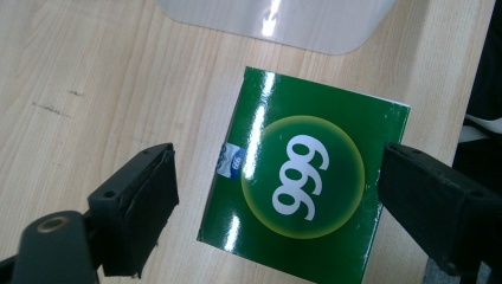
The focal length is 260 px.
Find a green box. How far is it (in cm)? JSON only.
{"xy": [291, 214], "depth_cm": 11.6}
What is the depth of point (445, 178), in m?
0.068
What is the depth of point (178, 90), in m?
0.212
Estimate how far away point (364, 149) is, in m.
0.114
